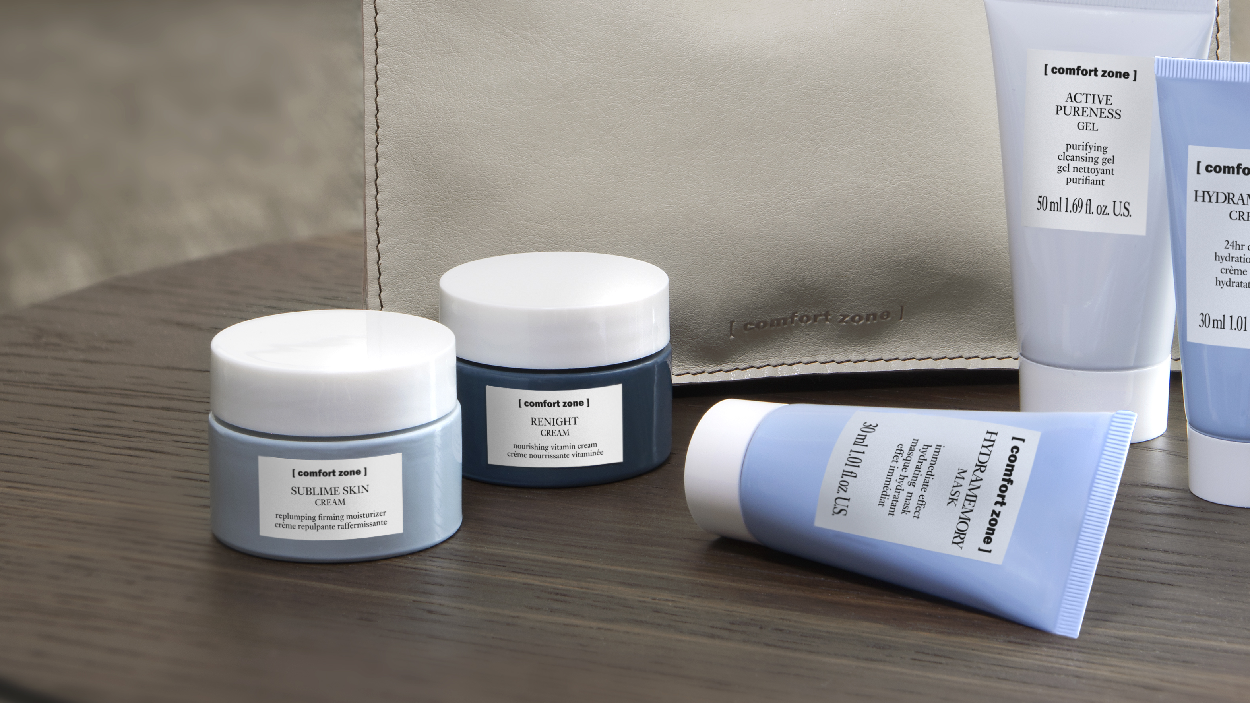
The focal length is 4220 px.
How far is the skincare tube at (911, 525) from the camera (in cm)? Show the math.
Endpoints: (702, 418), (1107, 528)
Physical span ~ 8.8 cm
Apparent span = sqrt((1107 - 702)**2 + (528 - 418)**2) = 420 px
Depth = focal length * physical span / apparent span = 4220 * 8.8 / 420 = 88.4 cm
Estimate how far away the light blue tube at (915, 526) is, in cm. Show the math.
Endpoints: (702, 416), (1107, 526)
Physical span ~ 8.8 cm
Apparent span = sqrt((1107 - 702)**2 + (526 - 416)**2) = 420 px
Depth = focal length * physical span / apparent span = 4220 * 8.8 / 420 = 88.4 cm
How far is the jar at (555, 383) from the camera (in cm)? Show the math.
Endpoints: (555, 251), (555, 486)
Physical span ~ 5.4 cm
Apparent span = 486 - 251 = 235 px
Depth = focal length * physical span / apparent span = 4220 * 5.4 / 235 = 97.0 cm
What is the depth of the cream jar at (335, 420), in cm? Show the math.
Endpoints: (209, 434), (461, 434)
Physical span ~ 5.5 cm
Apparent span = 461 - 209 = 252 px
Depth = focal length * physical span / apparent span = 4220 * 5.5 / 252 = 92.1 cm
